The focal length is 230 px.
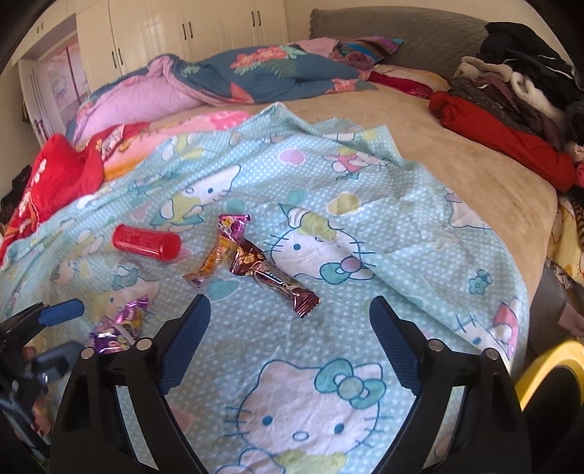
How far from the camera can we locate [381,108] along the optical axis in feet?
1.813

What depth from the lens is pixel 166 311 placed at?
169mm

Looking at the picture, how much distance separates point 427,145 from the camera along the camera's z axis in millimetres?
365

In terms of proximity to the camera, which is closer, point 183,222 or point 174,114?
point 183,222

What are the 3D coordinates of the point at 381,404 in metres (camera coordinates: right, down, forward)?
(0.059, 0.106, 0.106)

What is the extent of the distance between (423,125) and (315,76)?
1.444 ft

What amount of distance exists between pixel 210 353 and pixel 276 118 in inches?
15.51

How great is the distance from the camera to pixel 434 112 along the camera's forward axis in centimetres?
51.8

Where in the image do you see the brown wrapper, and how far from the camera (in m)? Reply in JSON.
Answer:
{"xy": [277, 277], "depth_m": 0.175}

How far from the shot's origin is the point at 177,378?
0.211ft

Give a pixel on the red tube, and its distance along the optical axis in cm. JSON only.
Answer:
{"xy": [146, 242], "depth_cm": 19.5}

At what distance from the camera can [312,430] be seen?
10.1cm

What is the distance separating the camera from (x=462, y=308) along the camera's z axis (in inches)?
4.78

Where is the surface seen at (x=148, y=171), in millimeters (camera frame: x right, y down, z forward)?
(-240, -114, 310)

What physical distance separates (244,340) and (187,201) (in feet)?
0.593

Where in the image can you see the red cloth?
[55,182]

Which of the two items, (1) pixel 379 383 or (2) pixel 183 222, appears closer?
(1) pixel 379 383

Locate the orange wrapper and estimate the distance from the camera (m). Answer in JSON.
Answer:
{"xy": [219, 255], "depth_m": 0.193}

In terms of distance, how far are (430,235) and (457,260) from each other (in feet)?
0.122

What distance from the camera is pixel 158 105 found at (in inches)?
28.67

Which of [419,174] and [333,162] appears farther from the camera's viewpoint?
[333,162]
